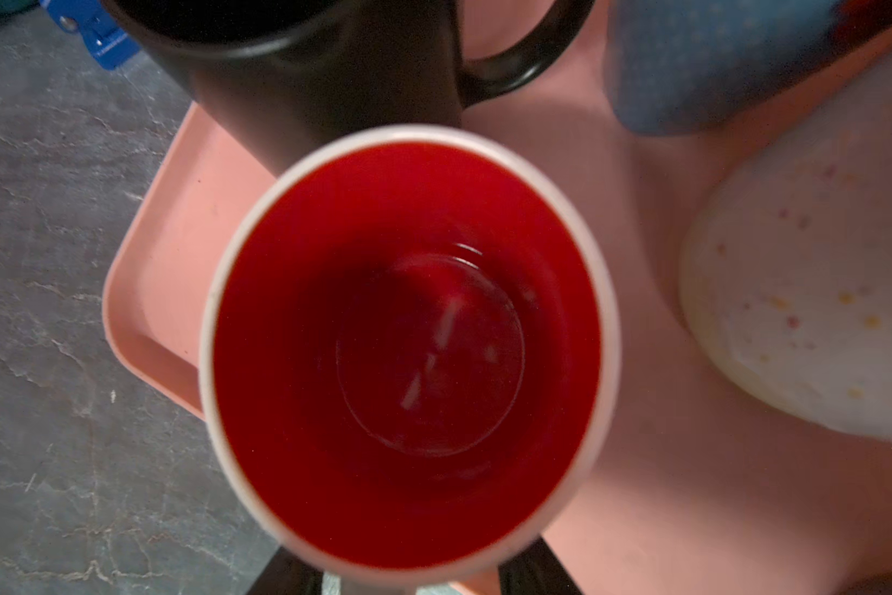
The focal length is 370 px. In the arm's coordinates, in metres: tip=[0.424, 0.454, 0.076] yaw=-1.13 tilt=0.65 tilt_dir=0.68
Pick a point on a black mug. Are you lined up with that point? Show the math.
Black mug: pixel (302, 73)
Where the gripper would land if lowered straight down: (402, 525)
Offset right in the image ≈ -0.012 m
Offset up in the image ≈ 0.091 m
Image right, in the arm's axes = (cos(yaw), sin(yaw)) = (cos(-1.13), sin(-1.13)) = (0.427, -0.904)
Image up, in the arm's axes = (-sin(yaw), cos(yaw)) = (0.904, 0.427)
Move = offset right × image right + offset up × image up = -0.012 × (0.427, -0.904) + 0.091 × (0.904, 0.427) = (0.077, 0.050) m
New position = tip + move = (0.424, 0.454) + (0.077, 0.050) = (0.501, 0.504) m
Length of the move = √(0.077² + 0.050²) = 0.092 m
Lined up (within 0.02 m)? 0.092 ≥ 0.02, so no
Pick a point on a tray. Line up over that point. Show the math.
Tray: pixel (733, 511)
Where the gripper would land if lowered straight down: (402, 525)
Offset right in the image ≈ 0.108 m
Offset up in the image ≈ -0.009 m (measured in the arm's xy plane; from this camera angle, the point appears above the landing spot)
Image right, in the arm's axes = (cos(yaw), sin(yaw)) = (cos(-1.13), sin(-1.13)) = (0.427, -0.904)
Image up, in the arm's axes = (-sin(yaw), cos(yaw)) = (0.904, 0.427)
Move = offset right × image right + offset up × image up = 0.108 × (0.427, -0.904) + (-0.009) × (0.904, 0.427) = (0.038, -0.101) m
New position = tip + move = (0.424, 0.454) + (0.038, -0.101) = (0.462, 0.353) m
Length of the move = √(0.038² + (-0.101)²) = 0.108 m
Already lined up (within 0.02 m)? 0.108 ≥ 0.02, so no
